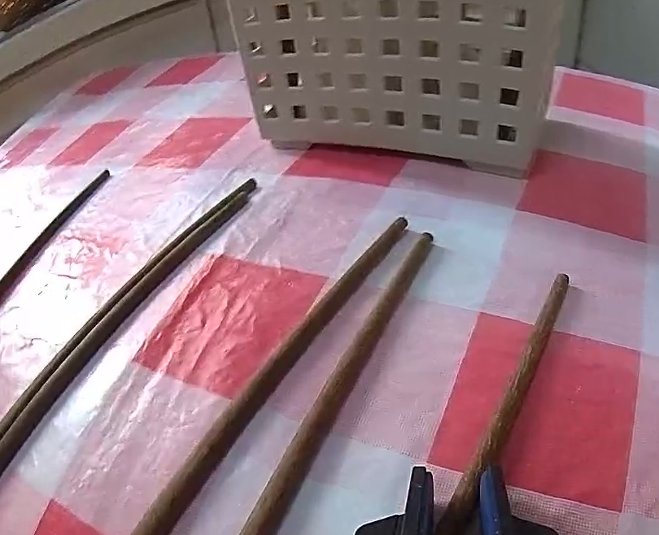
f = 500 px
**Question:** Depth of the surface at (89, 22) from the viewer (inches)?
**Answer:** Roughly 18.0 in.

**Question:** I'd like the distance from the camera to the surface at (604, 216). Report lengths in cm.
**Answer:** I'd say 19.0 cm.

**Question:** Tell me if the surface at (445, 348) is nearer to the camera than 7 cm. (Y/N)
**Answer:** N

